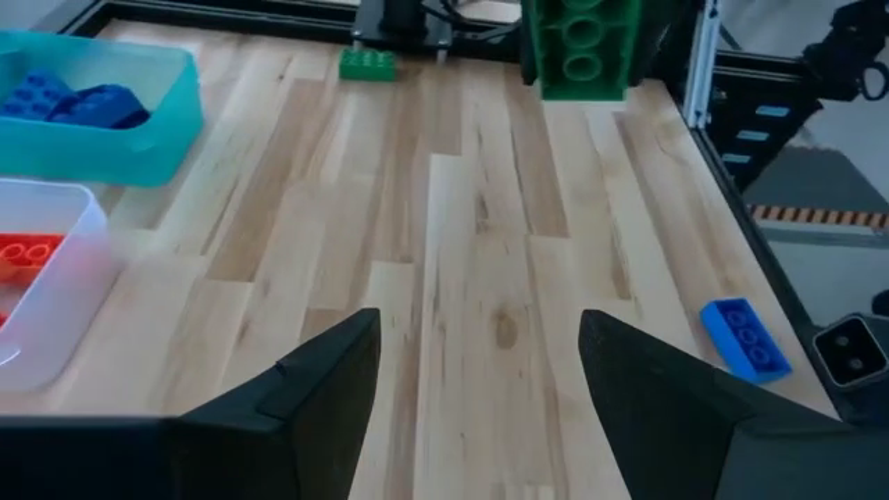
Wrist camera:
**How far is the red-orange block @ <25, 249> displaced sideways from the gripper fingers?**
31.0 cm to the left.

**Report the distance the red-orange block @ <25, 249> lies ahead of the fingertips along the gripper's heading.**
Roughly 20.0 cm.

